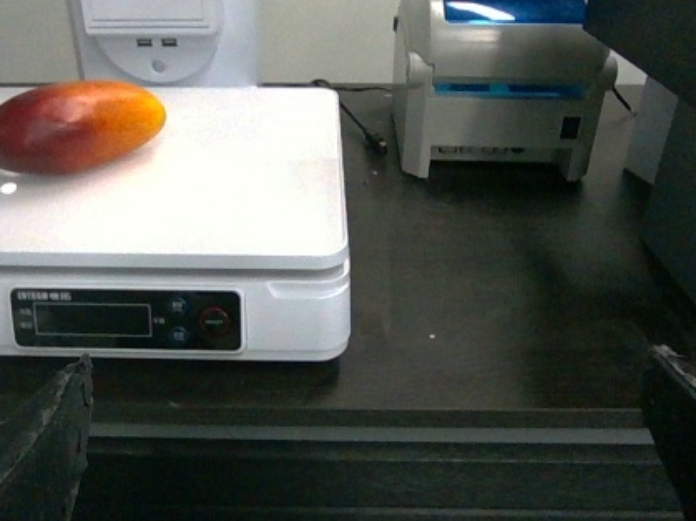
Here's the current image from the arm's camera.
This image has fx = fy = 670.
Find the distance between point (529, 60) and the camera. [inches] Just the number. 23.1
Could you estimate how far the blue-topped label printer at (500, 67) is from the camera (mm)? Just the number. 587
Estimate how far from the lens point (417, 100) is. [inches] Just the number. 23.9
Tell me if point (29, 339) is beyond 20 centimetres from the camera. Yes
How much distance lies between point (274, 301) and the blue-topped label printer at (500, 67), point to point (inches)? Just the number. 13.1
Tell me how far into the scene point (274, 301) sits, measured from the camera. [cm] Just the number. 37.8
